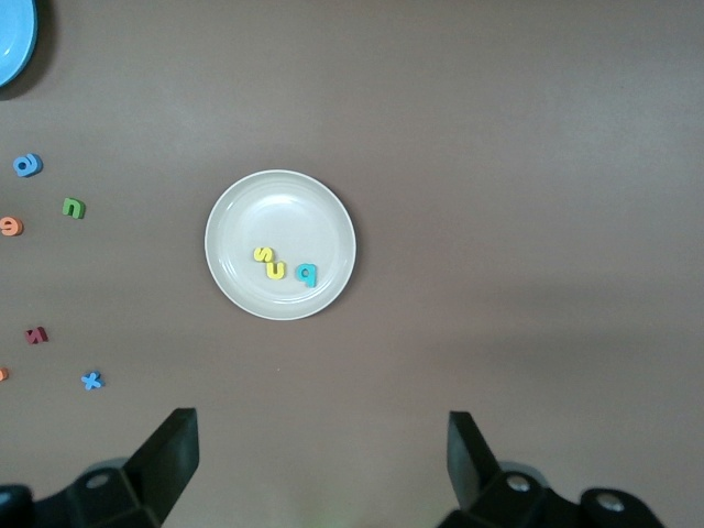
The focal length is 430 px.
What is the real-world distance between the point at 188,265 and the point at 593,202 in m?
0.549

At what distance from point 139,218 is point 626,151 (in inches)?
25.53

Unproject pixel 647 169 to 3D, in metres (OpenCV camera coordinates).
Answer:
(0.375, -0.123, 0.540)

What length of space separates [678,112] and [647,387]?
36.9cm

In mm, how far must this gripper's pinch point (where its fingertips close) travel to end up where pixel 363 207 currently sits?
424

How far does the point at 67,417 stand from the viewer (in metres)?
0.644

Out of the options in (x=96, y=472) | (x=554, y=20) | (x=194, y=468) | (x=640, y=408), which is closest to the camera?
(x=96, y=472)

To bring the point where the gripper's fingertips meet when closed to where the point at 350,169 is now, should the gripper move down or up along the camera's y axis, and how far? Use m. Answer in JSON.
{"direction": "up", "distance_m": 0.185}

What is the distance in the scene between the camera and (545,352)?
23.23 inches

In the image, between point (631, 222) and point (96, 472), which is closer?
point (96, 472)

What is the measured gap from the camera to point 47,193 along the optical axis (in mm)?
580

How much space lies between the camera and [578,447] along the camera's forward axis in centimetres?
61.4

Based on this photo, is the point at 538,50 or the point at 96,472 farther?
the point at 538,50

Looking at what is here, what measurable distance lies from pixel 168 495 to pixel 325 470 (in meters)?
0.568

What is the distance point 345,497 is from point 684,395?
20.10 inches

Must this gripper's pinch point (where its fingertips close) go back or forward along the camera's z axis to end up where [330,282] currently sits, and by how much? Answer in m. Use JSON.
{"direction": "forward", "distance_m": 0.409}

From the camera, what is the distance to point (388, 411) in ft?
2.026

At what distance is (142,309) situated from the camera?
60.6 centimetres

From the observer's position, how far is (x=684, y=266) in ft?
1.837

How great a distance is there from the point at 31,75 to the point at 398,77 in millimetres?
479

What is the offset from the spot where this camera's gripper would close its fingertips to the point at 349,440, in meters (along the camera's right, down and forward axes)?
(0.003, 0.200, 0.466)

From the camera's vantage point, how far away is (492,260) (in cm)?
57.0

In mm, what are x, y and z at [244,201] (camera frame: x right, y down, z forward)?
(-145, -84, 560)

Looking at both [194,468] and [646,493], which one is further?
[646,493]

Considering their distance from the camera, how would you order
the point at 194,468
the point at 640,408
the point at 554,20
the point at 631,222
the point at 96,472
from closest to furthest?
the point at 96,472
the point at 194,468
the point at 554,20
the point at 631,222
the point at 640,408

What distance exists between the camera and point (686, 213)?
54.8 cm

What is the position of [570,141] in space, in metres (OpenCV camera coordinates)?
(0.274, -0.158, 0.538)
